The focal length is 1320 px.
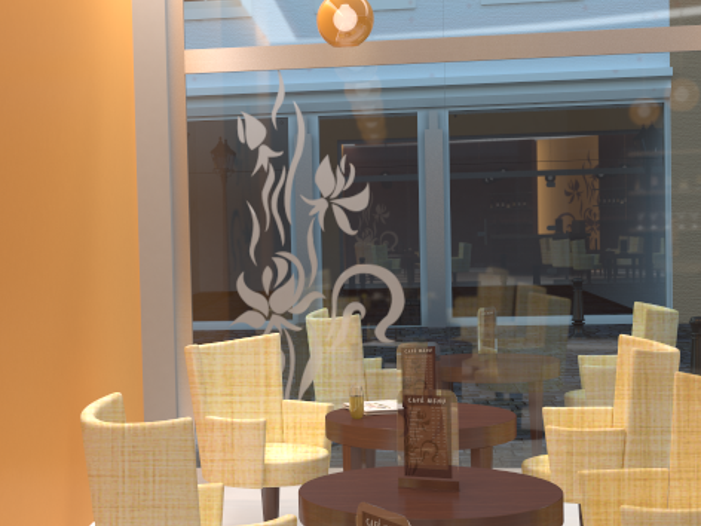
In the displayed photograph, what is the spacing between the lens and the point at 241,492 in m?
7.74

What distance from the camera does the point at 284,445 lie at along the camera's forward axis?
21.8ft

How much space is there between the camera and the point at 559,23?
7.84 m

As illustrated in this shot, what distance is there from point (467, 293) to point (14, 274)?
3365 mm

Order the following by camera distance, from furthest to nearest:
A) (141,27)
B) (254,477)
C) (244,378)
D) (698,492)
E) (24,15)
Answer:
(141,27), (244,378), (254,477), (24,15), (698,492)

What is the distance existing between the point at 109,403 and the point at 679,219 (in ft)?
14.6

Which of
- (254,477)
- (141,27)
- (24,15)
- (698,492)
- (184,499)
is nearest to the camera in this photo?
(184,499)

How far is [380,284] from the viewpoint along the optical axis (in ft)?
26.0

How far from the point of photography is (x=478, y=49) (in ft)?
25.8

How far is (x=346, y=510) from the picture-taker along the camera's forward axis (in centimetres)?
414

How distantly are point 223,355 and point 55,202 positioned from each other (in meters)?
1.26

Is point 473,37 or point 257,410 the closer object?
point 257,410

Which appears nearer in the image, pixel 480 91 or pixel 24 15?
pixel 24 15

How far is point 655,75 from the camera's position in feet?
25.7

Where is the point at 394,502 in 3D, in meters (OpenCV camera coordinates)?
(0.14, 0.77, 4.25)

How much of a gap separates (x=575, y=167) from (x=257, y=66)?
1.95m

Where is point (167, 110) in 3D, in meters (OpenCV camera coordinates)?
(-1.10, -0.91, 7.84)

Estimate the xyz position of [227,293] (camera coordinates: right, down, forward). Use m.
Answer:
(-0.74, 0.18, 7.96)

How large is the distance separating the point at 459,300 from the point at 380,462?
108cm

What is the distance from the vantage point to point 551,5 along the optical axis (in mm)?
7839

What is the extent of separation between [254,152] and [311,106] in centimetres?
43

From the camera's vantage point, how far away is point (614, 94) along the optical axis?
785 cm

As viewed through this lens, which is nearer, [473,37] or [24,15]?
[24,15]
